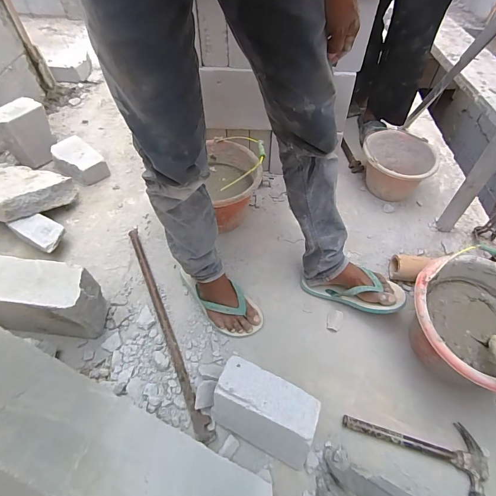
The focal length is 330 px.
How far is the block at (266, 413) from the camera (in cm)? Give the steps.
Endpoints: (216, 385), (313, 439)
True size ≈ 22.4 cm
Size in the image = √((313 − 216)² + (439 − 385)²) = 111 px
Distance from the camera = focal length × true size ÷ size in the image = 330 × 22.4 ÷ 111 = 66.6 cm
